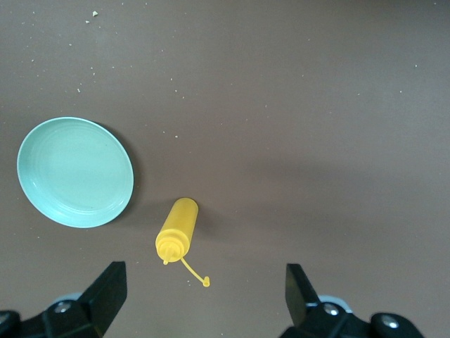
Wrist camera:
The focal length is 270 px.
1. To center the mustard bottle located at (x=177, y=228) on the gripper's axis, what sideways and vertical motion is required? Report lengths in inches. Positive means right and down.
(-2.2, 1.9)
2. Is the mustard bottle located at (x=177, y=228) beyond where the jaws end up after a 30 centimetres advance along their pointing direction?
no
